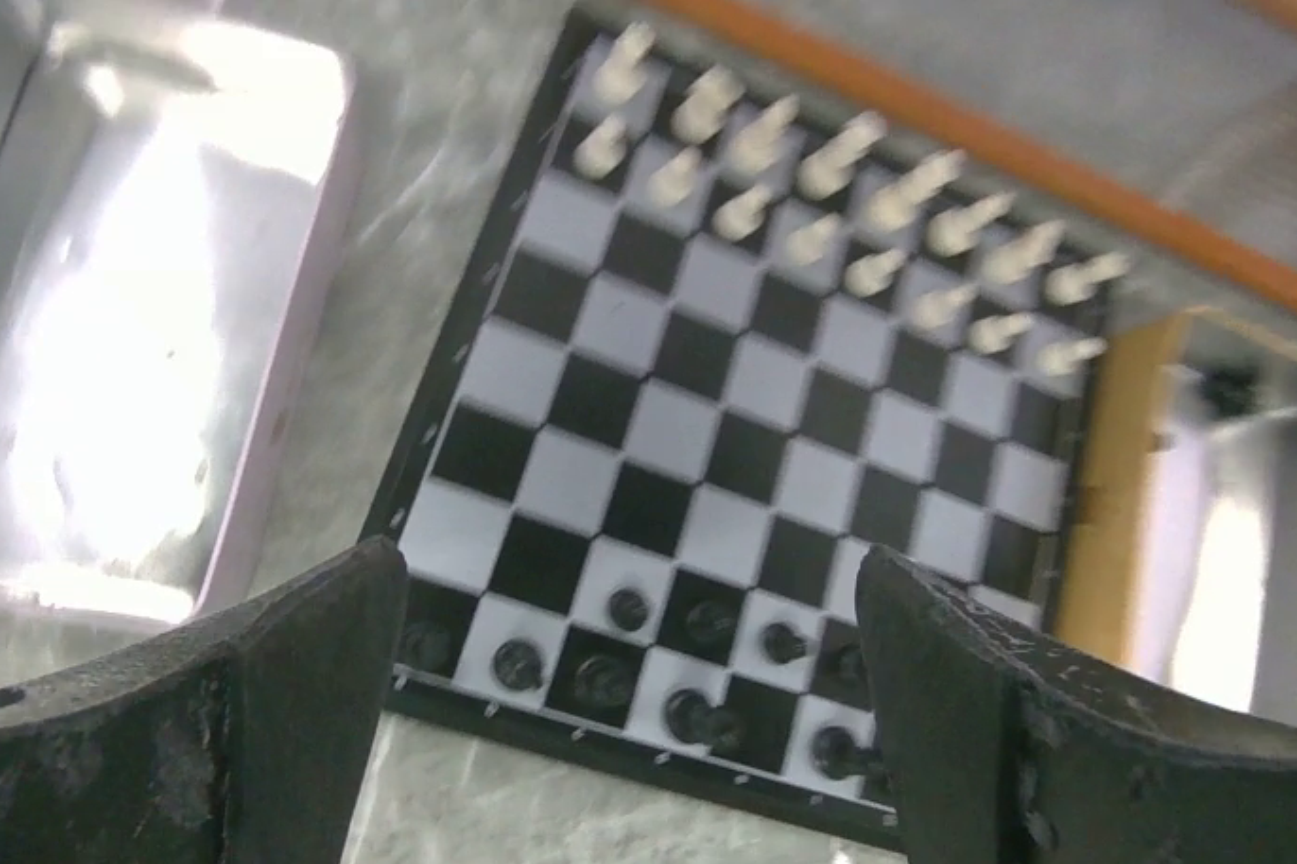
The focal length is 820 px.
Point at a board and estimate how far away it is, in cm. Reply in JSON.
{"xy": [706, 414], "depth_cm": 31.8}
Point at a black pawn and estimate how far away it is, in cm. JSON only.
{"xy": [515, 660], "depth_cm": 28.0}
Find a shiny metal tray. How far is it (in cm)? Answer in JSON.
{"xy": [76, 414], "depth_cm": 27.3}
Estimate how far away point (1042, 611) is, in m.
0.346
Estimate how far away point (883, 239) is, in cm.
35.4
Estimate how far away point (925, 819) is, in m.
0.108
